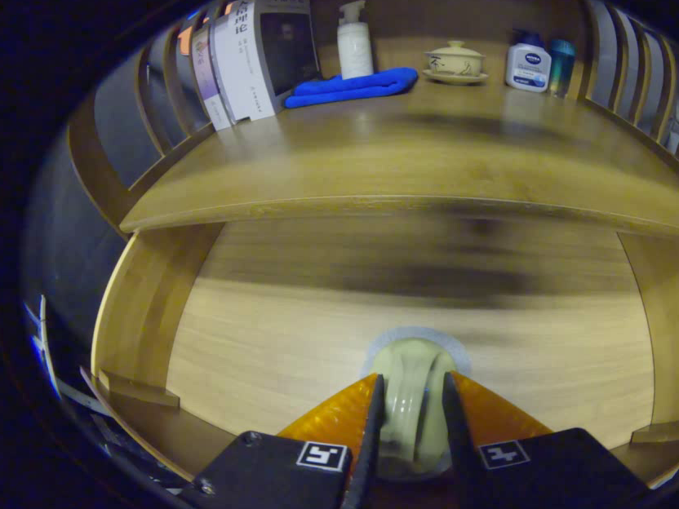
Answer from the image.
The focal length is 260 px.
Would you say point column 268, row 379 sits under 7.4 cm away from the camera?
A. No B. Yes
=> A
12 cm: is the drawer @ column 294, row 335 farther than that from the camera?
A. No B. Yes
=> B
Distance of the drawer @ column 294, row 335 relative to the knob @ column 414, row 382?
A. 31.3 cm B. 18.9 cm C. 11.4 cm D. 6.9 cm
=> C
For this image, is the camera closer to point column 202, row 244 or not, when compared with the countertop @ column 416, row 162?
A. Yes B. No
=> B
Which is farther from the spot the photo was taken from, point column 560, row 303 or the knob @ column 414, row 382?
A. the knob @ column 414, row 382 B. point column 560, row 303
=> B
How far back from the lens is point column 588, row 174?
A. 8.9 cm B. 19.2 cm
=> A
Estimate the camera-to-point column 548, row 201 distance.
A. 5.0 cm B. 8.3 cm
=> B
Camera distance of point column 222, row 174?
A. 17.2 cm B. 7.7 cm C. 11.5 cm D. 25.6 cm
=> A
